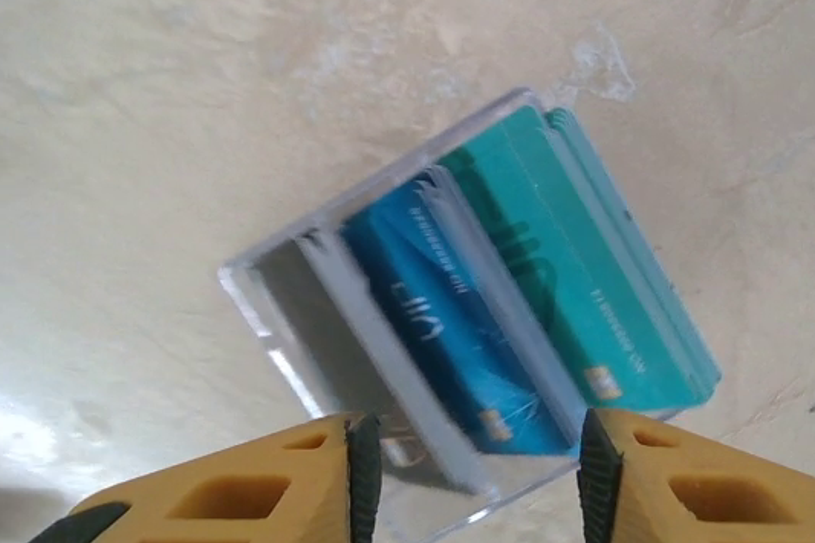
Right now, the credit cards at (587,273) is 78 mm from the gripper tips.
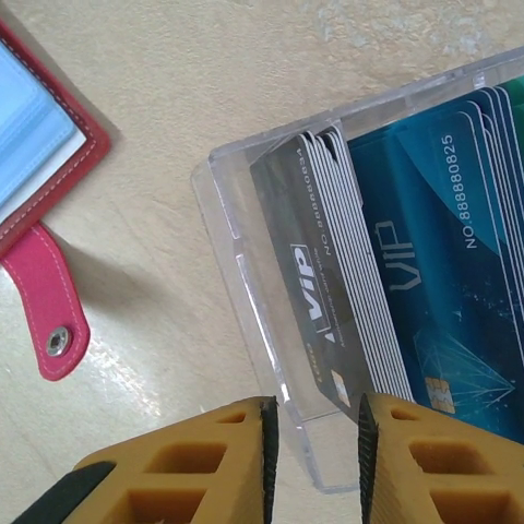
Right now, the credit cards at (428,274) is 46 mm from the gripper tips.
